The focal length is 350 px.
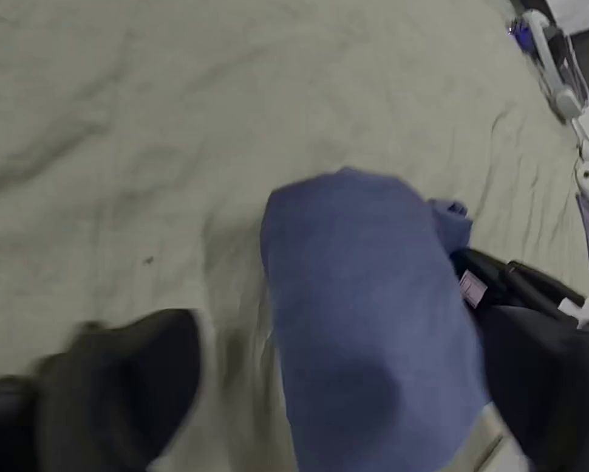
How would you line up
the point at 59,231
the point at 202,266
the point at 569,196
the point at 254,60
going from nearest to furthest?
the point at 59,231 < the point at 202,266 < the point at 254,60 < the point at 569,196

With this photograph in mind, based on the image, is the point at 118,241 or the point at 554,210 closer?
the point at 118,241

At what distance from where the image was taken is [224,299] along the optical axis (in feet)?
0.56

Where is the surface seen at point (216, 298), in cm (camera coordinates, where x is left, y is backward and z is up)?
(3.8, -16.7, -3.2)

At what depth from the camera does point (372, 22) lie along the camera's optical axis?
0.29 meters

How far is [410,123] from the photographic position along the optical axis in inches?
11.05

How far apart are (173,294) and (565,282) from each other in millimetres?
508

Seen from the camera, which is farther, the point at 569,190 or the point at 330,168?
the point at 569,190

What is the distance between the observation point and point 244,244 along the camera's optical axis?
180 millimetres

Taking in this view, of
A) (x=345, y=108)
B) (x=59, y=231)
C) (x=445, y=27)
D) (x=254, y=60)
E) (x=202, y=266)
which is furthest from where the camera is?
(x=445, y=27)

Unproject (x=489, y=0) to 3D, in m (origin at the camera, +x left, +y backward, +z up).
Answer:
(-0.467, -0.597, 0.554)

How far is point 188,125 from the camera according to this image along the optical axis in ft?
0.58

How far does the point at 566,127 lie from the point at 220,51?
83.2 centimetres

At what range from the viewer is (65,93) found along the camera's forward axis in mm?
144

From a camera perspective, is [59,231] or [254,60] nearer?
[59,231]

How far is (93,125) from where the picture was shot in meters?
0.15

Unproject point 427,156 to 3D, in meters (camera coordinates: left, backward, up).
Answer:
(-0.117, -0.280, 0.067)

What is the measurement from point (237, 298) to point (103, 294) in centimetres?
6.5

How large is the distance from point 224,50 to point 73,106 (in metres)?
0.10

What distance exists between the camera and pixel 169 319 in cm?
9.6

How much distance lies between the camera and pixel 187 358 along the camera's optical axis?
101 mm

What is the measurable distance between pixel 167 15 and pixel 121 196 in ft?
0.40

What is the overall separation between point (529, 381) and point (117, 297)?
0.15 metres
